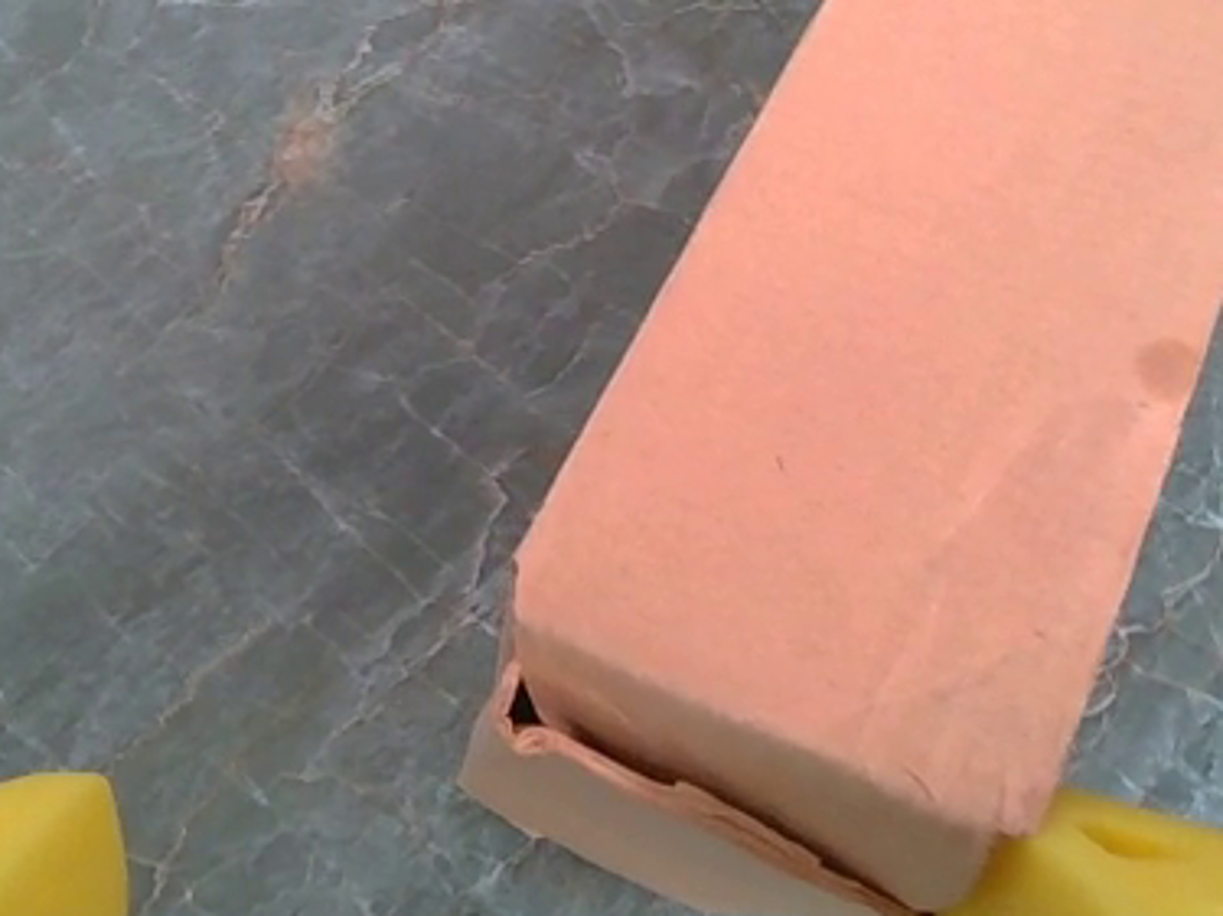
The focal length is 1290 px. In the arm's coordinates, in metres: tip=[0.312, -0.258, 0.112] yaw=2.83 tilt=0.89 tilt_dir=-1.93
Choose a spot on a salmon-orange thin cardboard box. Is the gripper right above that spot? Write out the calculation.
Salmon-orange thin cardboard box: pixel (826, 562)
Spot straight below the gripper: (504, 894)
Gap right in the picture ≈ 0.020 m
Gap up in the picture ≈ 0.016 m
Picture right, in the arm's axes = (cos(yaw), sin(yaw)) = (cos(2.83), sin(2.83)) = (-0.952, 0.307)
Picture up, in the arm's axes = (-sin(yaw), cos(yaw)) = (-0.307, -0.952)
Move = gap right · picture right + gap up · picture up = 0.020 · (-0.952, 0.307) + 0.016 · (-0.307, -0.952) = (-0.024, -0.009) m
New position = tip + move = (0.312, -0.258) + (-0.024, -0.009) = (0.288, -0.267) m
Distance to move = √((-0.024)² + (-0.009)²) = 0.026 m
Lined up (within 0.02 m)? 0.026 ≥ 0.02, so no
